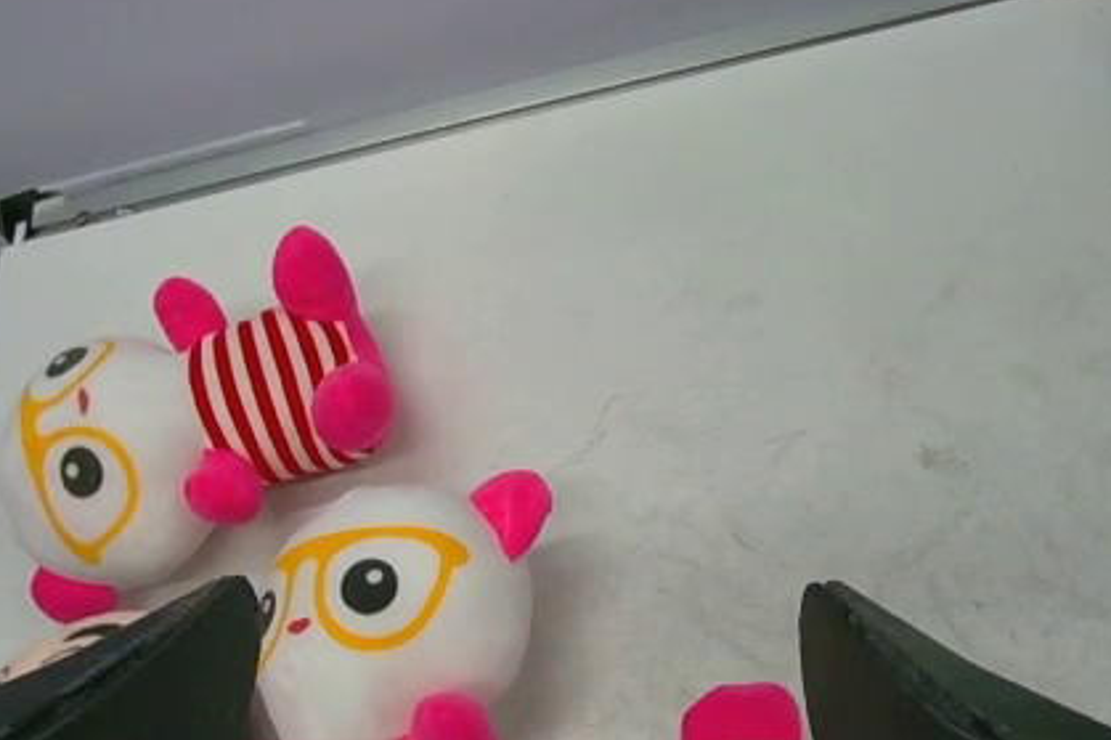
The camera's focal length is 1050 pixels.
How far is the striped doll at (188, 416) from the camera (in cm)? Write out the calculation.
Real span ≈ 17.7 cm
Edge pixels: (15, 523), (358, 312)
Span in the image = sqrt((358 - 15)^2 + (523 - 312)^2) = 403 px
Depth = focal length * real span / span in the image = 1050 * 17.7 / 403 = 46.1 cm
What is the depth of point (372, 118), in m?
0.62
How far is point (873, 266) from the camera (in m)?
0.49
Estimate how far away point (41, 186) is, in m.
0.65
